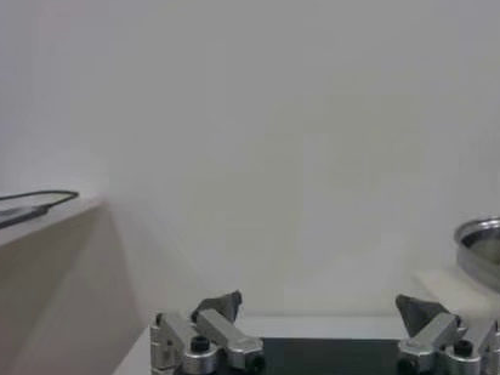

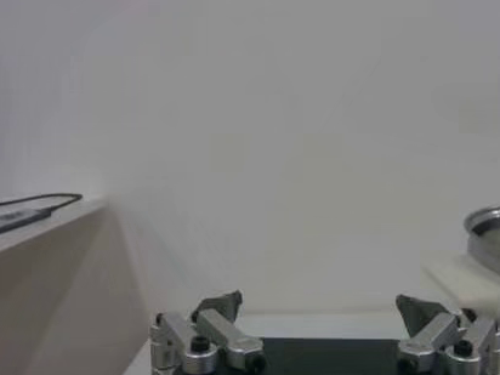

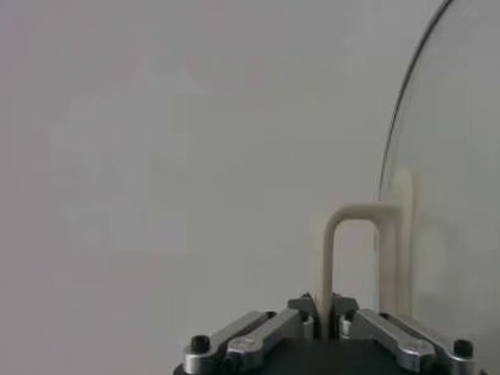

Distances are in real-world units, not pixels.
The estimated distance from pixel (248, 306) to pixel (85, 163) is 30.7 centimeters.
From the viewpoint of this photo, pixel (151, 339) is 61.9 centimeters away.
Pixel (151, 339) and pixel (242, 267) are 18.3 centimeters apart.
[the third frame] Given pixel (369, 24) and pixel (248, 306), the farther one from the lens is pixel (248, 306).
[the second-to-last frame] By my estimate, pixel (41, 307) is 73.3 centimeters from the camera.
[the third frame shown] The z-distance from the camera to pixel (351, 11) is 50.6 centimeters.
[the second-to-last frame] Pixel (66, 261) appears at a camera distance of 71.2 centimeters.
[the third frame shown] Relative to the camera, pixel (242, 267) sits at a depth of 57.8 centimeters.
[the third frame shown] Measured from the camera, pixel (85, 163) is 59.6 centimeters away.
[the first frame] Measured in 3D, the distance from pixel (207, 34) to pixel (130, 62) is 12.5 centimeters.
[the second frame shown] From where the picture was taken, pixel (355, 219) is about 62.9 centimeters away.
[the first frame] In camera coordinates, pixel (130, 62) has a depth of 64.5 centimeters.
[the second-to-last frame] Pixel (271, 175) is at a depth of 63.7 centimeters.
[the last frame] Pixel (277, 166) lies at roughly 55.0 centimeters from the camera.
